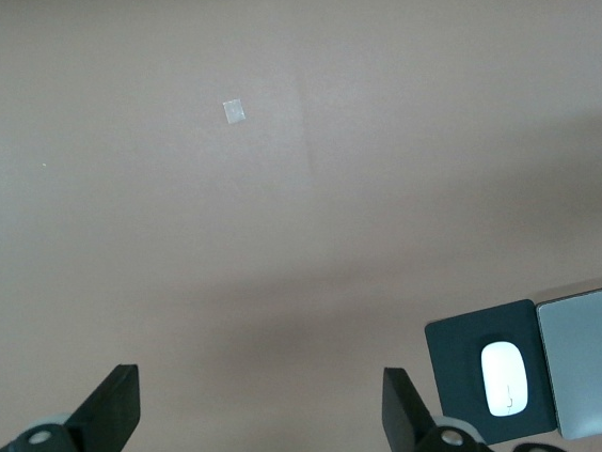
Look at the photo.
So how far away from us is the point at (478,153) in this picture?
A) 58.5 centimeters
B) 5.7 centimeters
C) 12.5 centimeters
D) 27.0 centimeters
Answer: A
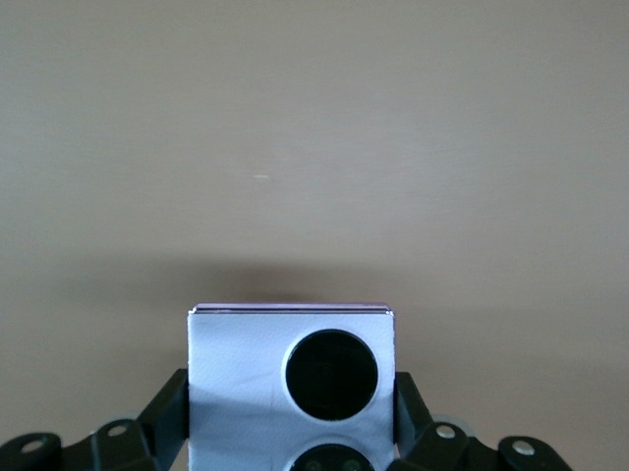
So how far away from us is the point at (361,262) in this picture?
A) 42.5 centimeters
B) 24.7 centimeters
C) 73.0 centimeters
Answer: B
